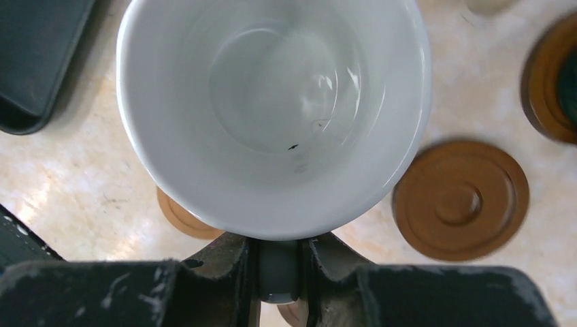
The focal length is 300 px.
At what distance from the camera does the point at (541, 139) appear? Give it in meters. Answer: 0.241
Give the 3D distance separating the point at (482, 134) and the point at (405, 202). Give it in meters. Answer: 0.086
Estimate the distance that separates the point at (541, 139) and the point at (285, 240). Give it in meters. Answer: 0.257
